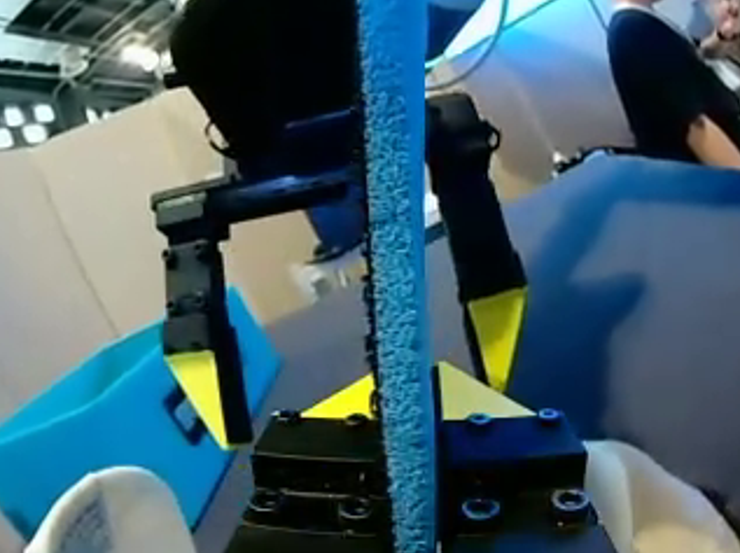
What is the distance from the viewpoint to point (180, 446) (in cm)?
43.1

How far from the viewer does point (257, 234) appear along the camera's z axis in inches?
102.76

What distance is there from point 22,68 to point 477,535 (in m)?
7.419

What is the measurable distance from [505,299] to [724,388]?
7.17 inches

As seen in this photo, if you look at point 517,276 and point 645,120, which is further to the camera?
point 645,120

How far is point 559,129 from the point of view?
186.6cm

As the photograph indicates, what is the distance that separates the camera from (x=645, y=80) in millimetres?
1014

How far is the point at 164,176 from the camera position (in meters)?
2.522

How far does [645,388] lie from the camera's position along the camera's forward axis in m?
0.273

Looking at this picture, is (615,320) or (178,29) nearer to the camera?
(178,29)

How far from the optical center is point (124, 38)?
5.766 metres

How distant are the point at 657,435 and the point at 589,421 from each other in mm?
52

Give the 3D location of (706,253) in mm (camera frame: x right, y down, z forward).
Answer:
(287, -7, 356)

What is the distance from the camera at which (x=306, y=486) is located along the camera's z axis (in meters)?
0.082

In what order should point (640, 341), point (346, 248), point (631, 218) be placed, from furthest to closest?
point (346, 248) > point (631, 218) > point (640, 341)

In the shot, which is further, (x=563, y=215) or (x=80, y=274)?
(x=80, y=274)

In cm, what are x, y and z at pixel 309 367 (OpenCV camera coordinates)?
(-8.2, 12.4, 65.5)

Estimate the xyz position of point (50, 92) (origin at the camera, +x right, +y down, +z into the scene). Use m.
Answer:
(-4.475, -2.227, 5.402)

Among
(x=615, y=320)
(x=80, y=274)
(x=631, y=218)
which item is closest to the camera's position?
(x=615, y=320)

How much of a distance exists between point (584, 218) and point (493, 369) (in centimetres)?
54.0

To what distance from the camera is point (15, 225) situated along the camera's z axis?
6.207 feet

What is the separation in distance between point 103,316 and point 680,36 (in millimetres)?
2662

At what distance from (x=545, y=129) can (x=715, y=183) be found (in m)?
1.573
